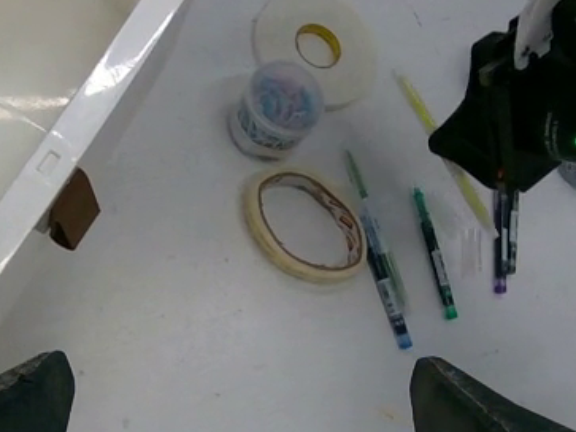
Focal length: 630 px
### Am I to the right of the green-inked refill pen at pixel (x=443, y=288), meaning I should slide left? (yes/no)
No.

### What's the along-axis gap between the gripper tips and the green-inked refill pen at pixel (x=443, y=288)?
Looking down the gripper's axis, the fingertips are behind the green-inked refill pen at pixel (x=443, y=288) by 254 millimeters.

